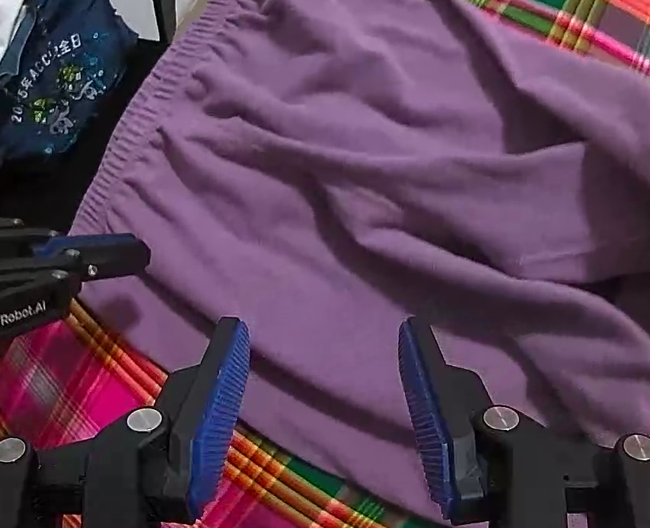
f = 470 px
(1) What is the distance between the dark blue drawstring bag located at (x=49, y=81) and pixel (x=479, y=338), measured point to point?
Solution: 0.70 meters
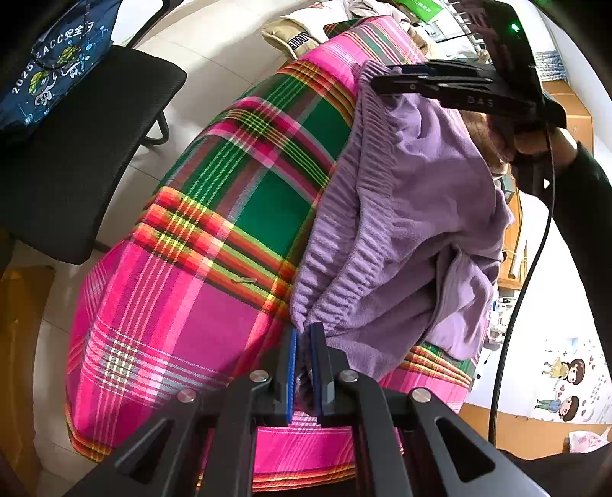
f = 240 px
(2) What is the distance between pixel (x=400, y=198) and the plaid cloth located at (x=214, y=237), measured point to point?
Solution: 0.13 meters
